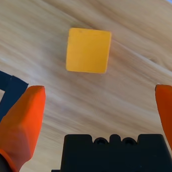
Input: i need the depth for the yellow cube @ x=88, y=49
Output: Approx. 17.7 cm.
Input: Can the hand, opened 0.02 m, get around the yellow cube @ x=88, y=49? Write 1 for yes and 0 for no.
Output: 0
